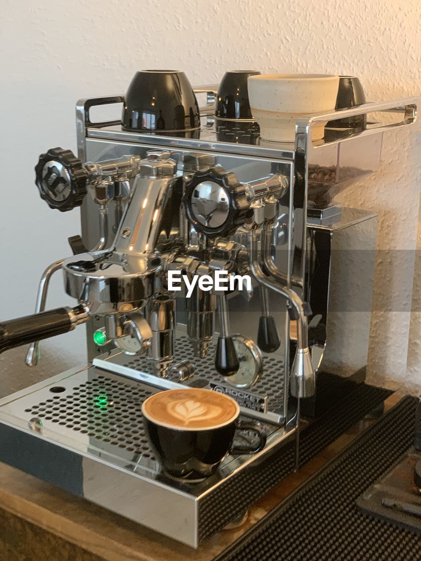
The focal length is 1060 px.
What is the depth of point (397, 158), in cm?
128.8
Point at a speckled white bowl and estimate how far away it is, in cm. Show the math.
Pixel: (290, 102)
Endpoints: (252, 112), (337, 90)
Span in pixels = sqrt((337 - 252)**2 + (112 - 90)**2) = 88 px
True span ~ 8.9 cm
Distance = focal length * true span / span in pixels = 1060 * 8.9 / 88 = 107.2 cm
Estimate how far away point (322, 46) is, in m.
1.309
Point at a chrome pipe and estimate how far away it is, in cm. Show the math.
Pixel: (302, 352)
Endpoints: (253, 231), (312, 394)
Span in pixels = sqrt((312 - 253)**2 + (394 - 231)**2) = 173 px
True span ~ 17.2 cm
Distance = focal length * true span / span in pixels = 1060 * 17.2 / 173 = 105.4 cm
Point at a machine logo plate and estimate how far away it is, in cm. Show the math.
Pixel: (242, 397)
Endpoints: (209, 384), (267, 408)
Span in pixels = sqrt((267 - 209)**2 + (408 - 384)**2) = 63 px
True span ~ 6.8 cm
Distance = focal length * true span / span in pixels = 1060 * 6.8 / 63 = 114.4 cm
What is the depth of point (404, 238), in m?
1.311
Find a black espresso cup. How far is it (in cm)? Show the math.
Pixel: (194, 430)
Endpoints: (144, 422), (265, 442)
Span in pixels = sqrt((265 - 144)**2 + (442 - 422)**2) = 123 px
True span ~ 12.1 cm
Distance = focal length * true span / span in pixels = 1060 * 12.1 / 123 = 104.3 cm
